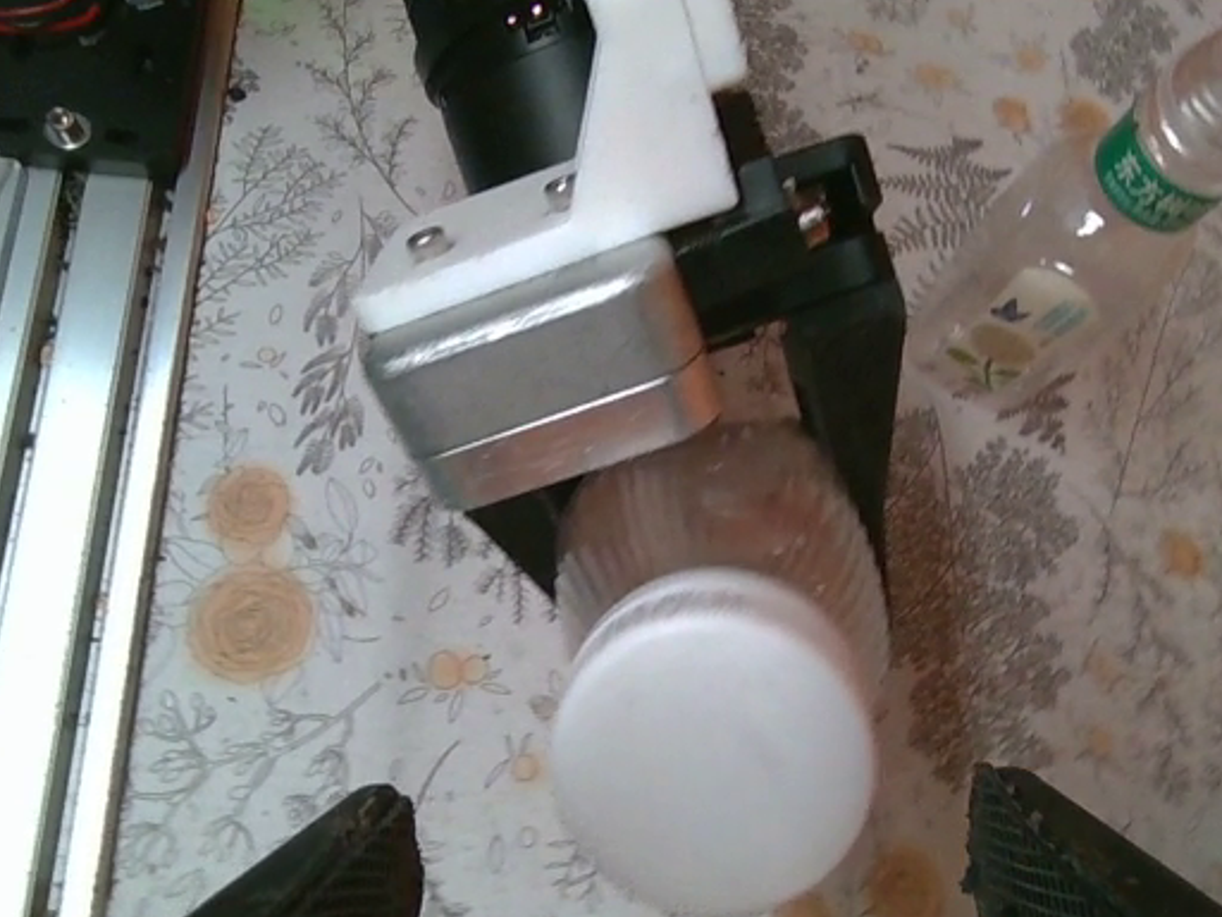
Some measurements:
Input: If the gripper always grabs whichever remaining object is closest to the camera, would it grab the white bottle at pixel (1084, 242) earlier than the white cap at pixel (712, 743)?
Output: no
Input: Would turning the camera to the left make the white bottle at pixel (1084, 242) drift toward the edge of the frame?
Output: yes
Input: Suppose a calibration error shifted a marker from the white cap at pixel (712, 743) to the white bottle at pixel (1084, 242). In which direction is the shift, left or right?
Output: right
